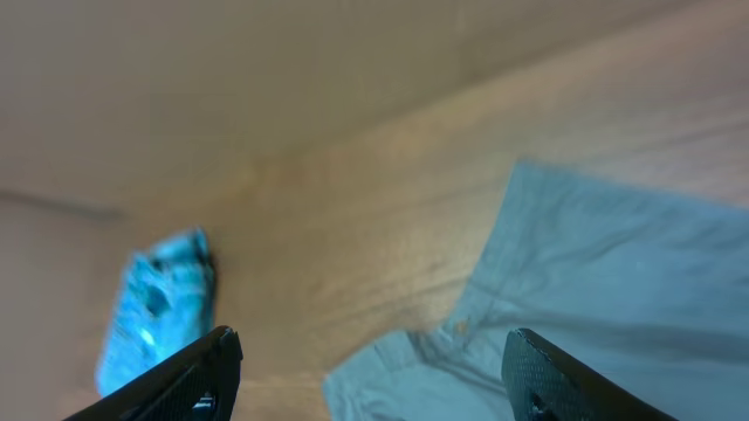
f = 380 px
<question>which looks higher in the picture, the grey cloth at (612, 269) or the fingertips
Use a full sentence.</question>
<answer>The grey cloth at (612, 269) is higher in the picture.</answer>
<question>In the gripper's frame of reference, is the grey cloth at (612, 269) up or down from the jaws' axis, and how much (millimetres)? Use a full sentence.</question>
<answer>The TCP, moving up or down in the end effector's frame to center on the grey cloth at (612, 269), needs to go 147 mm down.</answer>
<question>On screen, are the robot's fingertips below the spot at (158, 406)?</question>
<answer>No.</answer>
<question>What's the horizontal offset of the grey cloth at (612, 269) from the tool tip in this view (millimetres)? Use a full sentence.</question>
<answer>The TCP must translate sideways to align with the grey cloth at (612, 269), by 247 mm to the right.</answer>
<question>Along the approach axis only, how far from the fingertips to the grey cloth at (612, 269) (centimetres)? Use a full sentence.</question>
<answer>The axial distance from the jaws to the grey cloth at (612, 269) is 25.7 cm.</answer>
